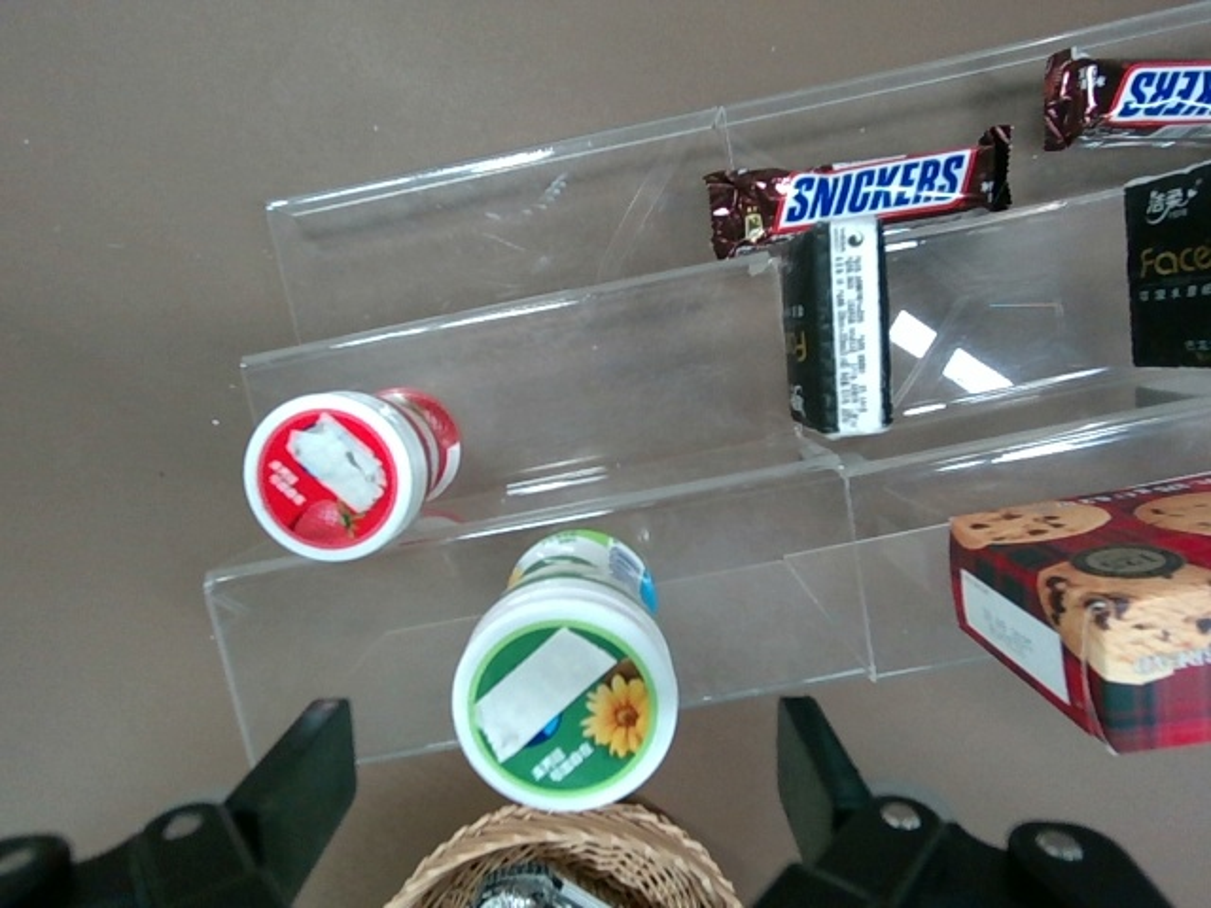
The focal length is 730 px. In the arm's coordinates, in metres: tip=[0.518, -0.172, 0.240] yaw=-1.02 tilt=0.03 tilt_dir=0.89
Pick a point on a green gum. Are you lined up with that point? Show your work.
Green gum: at (564, 689)
Where the gripper would land: (574, 672)
Error right in the image ≈ -0.003 m
Error up in the image ≈ -0.004 m
Image right, in the arm's axes = (cos(yaw), sin(yaw)) = (cos(-1.02), sin(-1.02)) = (0.523, -0.852)
Image up, in the arm's axes = (-sin(yaw), cos(yaw)) = (0.852, 0.523)
Move = error right × image right + error up × image up = -0.003 × (0.523, -0.852) + (-0.004) × (0.852, 0.523) = (-0.005, 0.000) m
Goal = tip + move = (0.518, -0.172) + (-0.005, 0.000) = (0.513, -0.172) m
Length of the move = √((-0.005)² + 0.000²) = 0.005 m
Lined up (within 0.02 m)? 0.005 < 0.02, so yes
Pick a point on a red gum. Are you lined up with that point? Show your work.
Red gum: at (347, 470)
Where the gripper would land: (574, 672)
Error right in the image ≈ -0.075 m
Error up in the image ≈ 0.042 m
Image right, in the arm's axes = (cos(yaw), sin(yaw)) = (cos(-1.02), sin(-1.02)) = (0.523, -0.852)
Image up, in the arm's axes = (-sin(yaw), cos(yaw)) = (0.852, 0.523)
Move = error right × image right + error up × image up = -0.075 × (0.523, -0.852) + 0.042 × (0.852, 0.523) = (-0.003, 0.086) m
Goal = tip + move = (0.518, -0.172) + (-0.003, 0.086) = (0.515, -0.086) m
Length of the move = √((-0.003)² + 0.086²) = 0.086 m
Lined up (within 0.02 m)? 0.086 ≥ 0.02, so no
